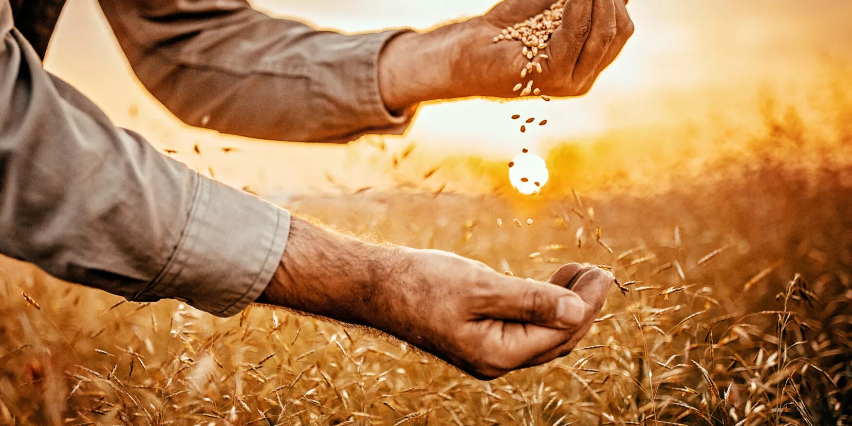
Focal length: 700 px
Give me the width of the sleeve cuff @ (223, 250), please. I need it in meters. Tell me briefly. roughly 0.069 m
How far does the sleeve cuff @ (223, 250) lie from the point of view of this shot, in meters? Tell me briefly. Approximately 0.470 m.
